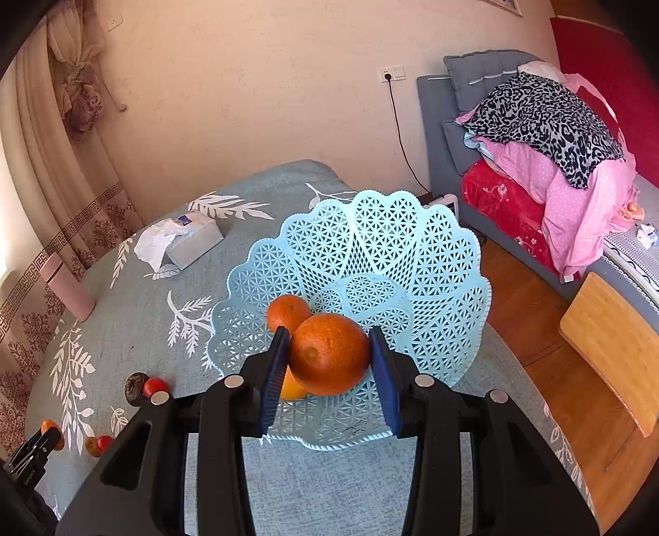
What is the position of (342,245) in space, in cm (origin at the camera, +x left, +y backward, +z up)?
(-1.6, -25.6, 2.5)

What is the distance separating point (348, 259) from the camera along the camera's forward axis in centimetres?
25.3

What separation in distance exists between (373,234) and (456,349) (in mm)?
142

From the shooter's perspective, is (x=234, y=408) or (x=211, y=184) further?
(x=211, y=184)

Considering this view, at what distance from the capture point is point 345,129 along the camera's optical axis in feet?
3.95

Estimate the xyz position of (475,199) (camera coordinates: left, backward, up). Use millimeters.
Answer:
(-809, -1166, 384)

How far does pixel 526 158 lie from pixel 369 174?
0.89 m

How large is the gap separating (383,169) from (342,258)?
4.379 ft

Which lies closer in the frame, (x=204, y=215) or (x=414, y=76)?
(x=204, y=215)

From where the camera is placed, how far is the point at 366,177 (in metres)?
1.41

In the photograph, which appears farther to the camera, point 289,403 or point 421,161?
point 421,161

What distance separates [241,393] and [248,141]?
1264 mm

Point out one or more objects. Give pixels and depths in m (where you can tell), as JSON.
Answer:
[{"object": "wooden stool", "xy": [613, 346]}, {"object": "light blue lattice basket", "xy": [412, 264], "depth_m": 0.211}]

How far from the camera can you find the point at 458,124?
1.09 meters

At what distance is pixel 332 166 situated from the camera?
1305 mm

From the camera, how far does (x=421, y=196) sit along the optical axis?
160.0cm

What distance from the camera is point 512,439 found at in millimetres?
48

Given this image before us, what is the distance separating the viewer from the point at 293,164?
1.726 ft
